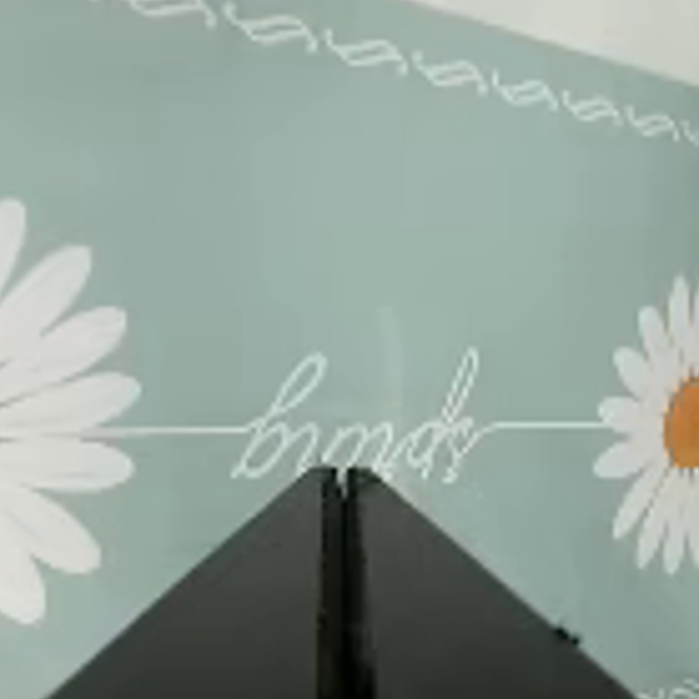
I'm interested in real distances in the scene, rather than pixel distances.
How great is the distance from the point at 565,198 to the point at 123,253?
0.567 ft

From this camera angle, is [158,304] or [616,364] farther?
[616,364]

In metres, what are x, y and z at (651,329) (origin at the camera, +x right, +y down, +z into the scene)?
(0.115, -0.008, 0.459)

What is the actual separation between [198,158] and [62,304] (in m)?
0.055

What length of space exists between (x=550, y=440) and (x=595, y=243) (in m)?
0.072

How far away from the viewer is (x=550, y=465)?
43.1cm

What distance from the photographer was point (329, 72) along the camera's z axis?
351mm

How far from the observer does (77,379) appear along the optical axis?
312 millimetres

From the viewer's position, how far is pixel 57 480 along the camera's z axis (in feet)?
1.024

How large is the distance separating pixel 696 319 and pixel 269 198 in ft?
0.690

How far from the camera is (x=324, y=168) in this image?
13.94 inches

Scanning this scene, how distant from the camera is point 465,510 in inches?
16.00

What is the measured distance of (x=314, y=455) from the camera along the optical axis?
36.3cm

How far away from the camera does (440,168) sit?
0.382 m

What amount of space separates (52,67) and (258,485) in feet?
0.428

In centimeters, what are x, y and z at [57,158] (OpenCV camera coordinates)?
(-7.3, -4.8, 30.2)

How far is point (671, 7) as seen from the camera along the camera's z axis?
0.444m

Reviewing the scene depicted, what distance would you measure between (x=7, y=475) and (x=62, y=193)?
0.236 ft

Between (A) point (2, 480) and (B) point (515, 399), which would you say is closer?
(A) point (2, 480)

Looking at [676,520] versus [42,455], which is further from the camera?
[676,520]

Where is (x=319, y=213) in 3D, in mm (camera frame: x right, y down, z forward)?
(-9, -40, 355)
